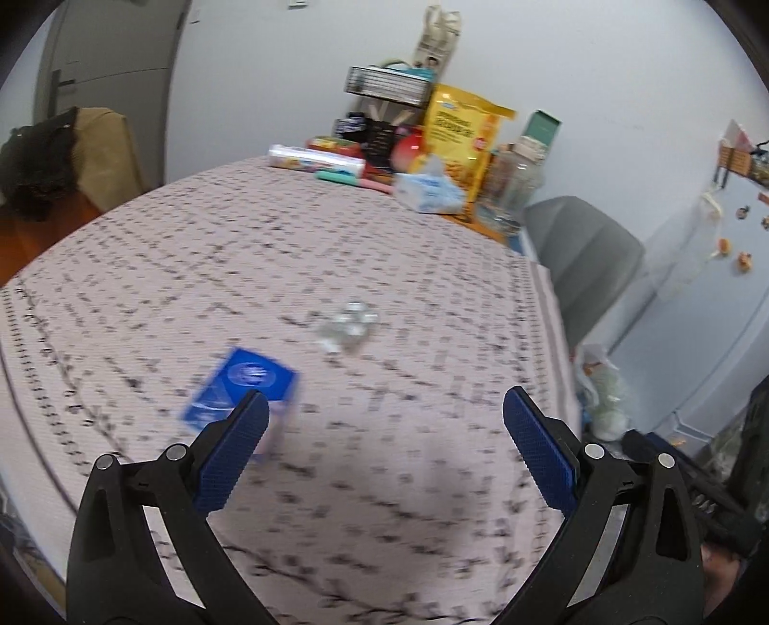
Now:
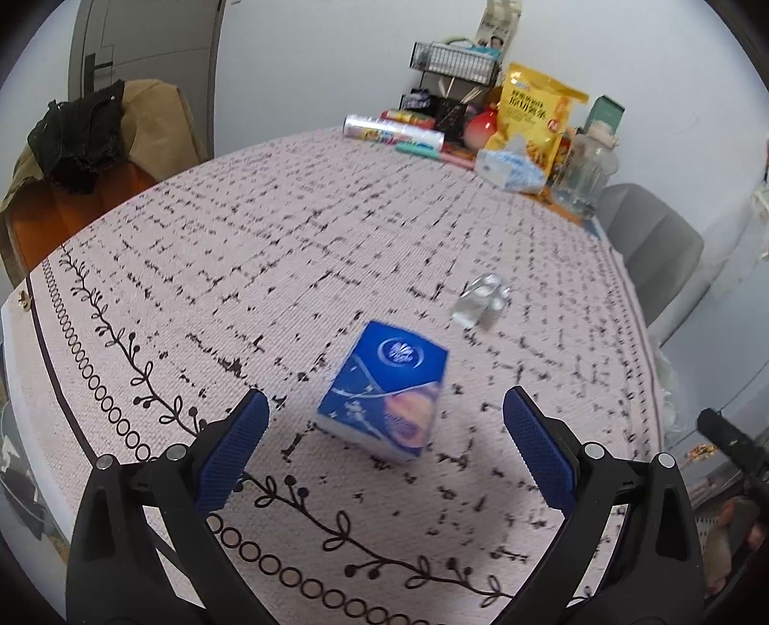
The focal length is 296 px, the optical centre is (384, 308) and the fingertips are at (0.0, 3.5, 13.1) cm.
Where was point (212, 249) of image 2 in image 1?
[130, 284]
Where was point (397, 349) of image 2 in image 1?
[252, 371]
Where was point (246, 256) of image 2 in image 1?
[155, 290]
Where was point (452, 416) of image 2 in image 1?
[300, 431]
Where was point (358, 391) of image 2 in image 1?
[215, 405]
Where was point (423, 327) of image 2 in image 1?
[286, 352]
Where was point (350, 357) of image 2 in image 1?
[216, 378]
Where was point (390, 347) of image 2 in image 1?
[247, 370]
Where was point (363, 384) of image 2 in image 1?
[220, 400]
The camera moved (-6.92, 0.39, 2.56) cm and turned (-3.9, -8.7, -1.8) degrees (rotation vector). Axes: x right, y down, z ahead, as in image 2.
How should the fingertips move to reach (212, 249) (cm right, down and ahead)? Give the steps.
Match in image 1: (130, 284)
Lens distortion: too large to triangulate
Depth ≈ 22.1 cm
Right of the camera ≈ -14.8 cm
Down from the camera ≈ -5.0 cm
Offset = (right, down, depth) − fingertips = (-14.8, -5.0, 22.1) − (0.0, 3.5, 13.1) = (-14.8, -8.5, 9.0) cm
Would the fingertips close on that exact spot? no
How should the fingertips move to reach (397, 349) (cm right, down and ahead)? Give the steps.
Match in image 1: (252, 371)
Lens distortion: too large to triangulate
Depth ≈ 16.7 cm
Right of the camera = (x − centre x) × depth ÷ focal length = (397 − 384) × 16.7 ÷ 296 = 0.7 cm
Down from the camera = (y − centre y) × depth ÷ focal length = (349 − 308) × 16.7 ÷ 296 = 2.3 cm
Offset = (right, down, depth) − fingertips = (0.7, 2.3, 16.7) − (0.0, 3.5, 13.1) = (0.7, -1.2, 3.6) cm
Would the fingertips close on that exact spot? no
